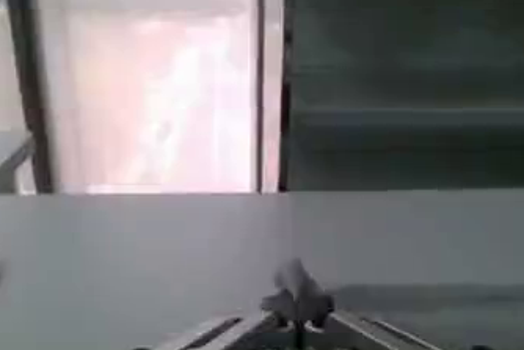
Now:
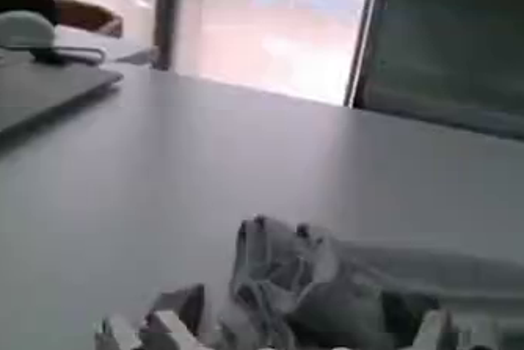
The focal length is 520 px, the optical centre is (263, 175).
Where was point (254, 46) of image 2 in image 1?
[141, 65]
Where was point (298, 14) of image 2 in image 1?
[183, 22]
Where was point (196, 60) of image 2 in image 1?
[76, 92]
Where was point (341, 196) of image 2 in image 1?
out of view
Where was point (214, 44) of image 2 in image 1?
[93, 71]
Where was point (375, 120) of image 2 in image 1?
[356, 214]
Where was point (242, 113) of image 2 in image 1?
[191, 273]
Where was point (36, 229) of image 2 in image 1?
out of view
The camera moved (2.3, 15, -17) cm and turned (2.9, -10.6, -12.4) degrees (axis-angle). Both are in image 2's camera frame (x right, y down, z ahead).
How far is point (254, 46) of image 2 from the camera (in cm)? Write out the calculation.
In image 1: (141, 65)
Lens distortion: small
Corrected for the turn = (141, 65) rotated by (-2.9, 10.6, 12.4) degrees = (262, 82)
Disparity in y = 82 - 46 = 36 px
Pixels from centre = 82 - 175 = -93 px
Depth = (focal length * move down - pixels from centre * move ahead) / disparity = (520 * 15 - (-93) * (-17)) / 36 = (7800 - 1581) / 36 = 6219 / 36 = 172.8 cm
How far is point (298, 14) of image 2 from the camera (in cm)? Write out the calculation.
In image 1: (183, 22)
Lens distortion: small
Corrected for the turn = (183, 22) rotated by (-2.9, 10.6, 12.4) degrees = (311, 48)
Disparity in y = 48 - 14 = 34 px
Pixels from centre = 48 - 175 = -127 px
Depth = (focal length * move down - pixels from centre * move ahead) / disparity = (520 * 15 - (-127) * (-17)) / 34 = (7800 - 2159) / 34 = 5641 / 34 = 165.9 cm
